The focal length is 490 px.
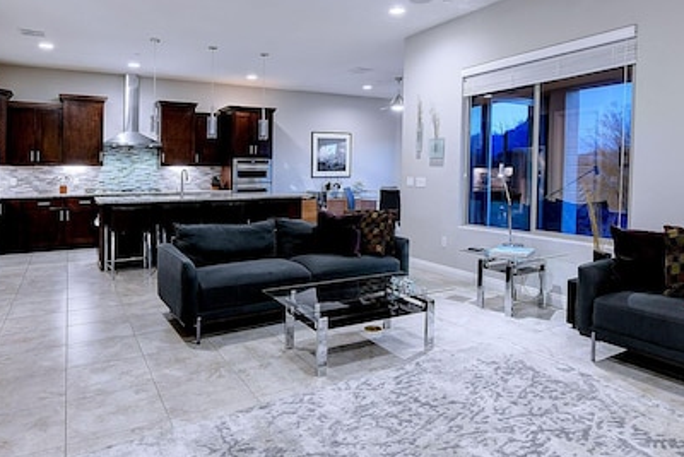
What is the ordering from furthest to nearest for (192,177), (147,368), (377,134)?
(377,134) > (192,177) > (147,368)

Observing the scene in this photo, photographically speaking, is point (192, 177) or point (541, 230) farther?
point (192, 177)

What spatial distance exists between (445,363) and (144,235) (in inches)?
184

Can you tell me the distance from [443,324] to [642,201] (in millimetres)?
1905

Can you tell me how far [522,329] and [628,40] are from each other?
8.39 ft

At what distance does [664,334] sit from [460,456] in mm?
1620

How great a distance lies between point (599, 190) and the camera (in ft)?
15.1

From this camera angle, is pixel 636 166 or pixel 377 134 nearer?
pixel 636 166

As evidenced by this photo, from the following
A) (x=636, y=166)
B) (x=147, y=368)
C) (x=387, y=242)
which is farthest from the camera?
(x=387, y=242)

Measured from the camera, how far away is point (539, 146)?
5.11 metres

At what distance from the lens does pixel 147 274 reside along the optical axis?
617 centimetres

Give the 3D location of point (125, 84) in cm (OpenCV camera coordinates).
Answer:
(-384, -257, 846)

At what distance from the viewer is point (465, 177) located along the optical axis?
5.70 metres

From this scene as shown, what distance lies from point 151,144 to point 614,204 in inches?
265

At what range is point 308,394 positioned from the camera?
2902mm

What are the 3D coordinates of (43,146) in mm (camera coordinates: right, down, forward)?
(-4785, -1334, 7677)

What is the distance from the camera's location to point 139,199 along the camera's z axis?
640 centimetres

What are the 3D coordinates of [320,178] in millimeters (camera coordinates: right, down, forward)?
(-469, -1100, 10484)

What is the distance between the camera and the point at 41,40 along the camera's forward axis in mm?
6389

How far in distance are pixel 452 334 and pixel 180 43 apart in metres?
5.32

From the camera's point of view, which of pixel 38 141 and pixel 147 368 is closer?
pixel 147 368

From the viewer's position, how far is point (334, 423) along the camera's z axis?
257cm

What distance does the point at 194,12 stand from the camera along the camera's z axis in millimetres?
5340
